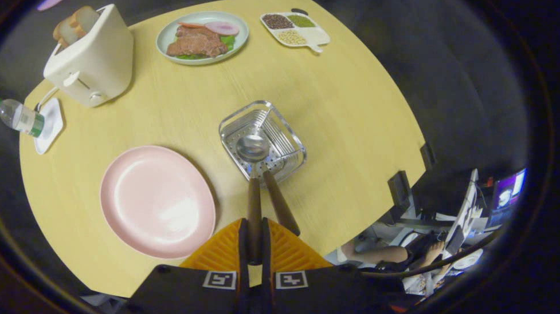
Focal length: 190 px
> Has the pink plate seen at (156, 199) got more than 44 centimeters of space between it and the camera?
nope
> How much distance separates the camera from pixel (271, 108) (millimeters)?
229 millimeters
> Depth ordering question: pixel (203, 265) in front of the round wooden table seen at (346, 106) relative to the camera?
yep
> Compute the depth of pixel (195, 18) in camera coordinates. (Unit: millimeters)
300 millimeters
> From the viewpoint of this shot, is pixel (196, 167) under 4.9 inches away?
nope
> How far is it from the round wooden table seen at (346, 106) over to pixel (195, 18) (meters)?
0.447 meters
